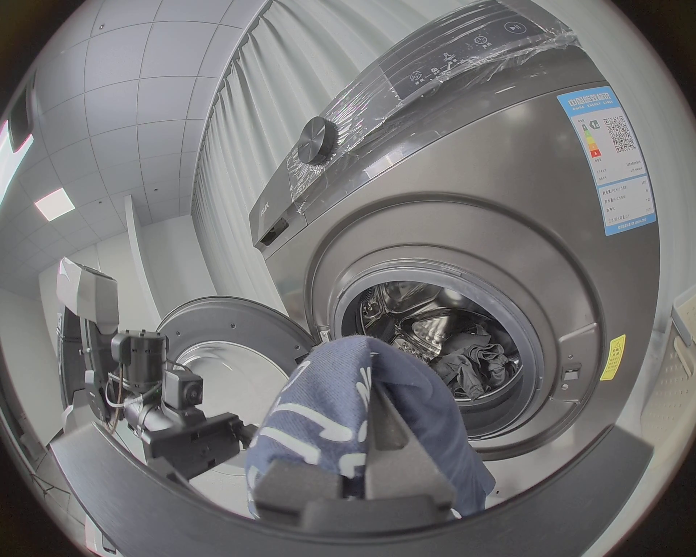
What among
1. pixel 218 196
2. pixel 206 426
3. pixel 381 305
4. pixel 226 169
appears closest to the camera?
pixel 206 426

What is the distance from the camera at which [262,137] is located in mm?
1027

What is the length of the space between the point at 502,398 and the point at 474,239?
0.870ft

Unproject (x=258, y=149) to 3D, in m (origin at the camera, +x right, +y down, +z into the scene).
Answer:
(-0.634, -0.910, 1.094)

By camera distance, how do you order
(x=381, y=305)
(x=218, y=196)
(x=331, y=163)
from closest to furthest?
(x=331, y=163)
(x=381, y=305)
(x=218, y=196)

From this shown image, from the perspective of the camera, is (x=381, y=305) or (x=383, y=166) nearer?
(x=383, y=166)

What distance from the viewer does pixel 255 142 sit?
3.580ft

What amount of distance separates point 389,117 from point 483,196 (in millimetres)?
108

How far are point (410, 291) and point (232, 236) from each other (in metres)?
1.945

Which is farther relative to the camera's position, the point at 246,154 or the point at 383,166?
the point at 246,154

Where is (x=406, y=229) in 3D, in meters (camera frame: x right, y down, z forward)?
(0.061, -0.051, 0.187)

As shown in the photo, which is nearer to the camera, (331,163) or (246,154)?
(331,163)

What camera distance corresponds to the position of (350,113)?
0.540ft

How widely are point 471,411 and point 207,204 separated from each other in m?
3.204

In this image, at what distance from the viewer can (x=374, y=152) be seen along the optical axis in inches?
6.47

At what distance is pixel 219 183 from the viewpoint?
5.610 ft

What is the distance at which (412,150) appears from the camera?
5.65 inches

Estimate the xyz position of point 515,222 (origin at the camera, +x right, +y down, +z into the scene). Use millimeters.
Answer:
(135, -45, 117)

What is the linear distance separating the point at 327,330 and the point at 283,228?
21.0 cm

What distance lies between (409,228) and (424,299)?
0.382 meters

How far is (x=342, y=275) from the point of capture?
27.7 centimetres

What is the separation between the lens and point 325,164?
201 mm

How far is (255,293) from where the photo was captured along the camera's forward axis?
1826 millimetres
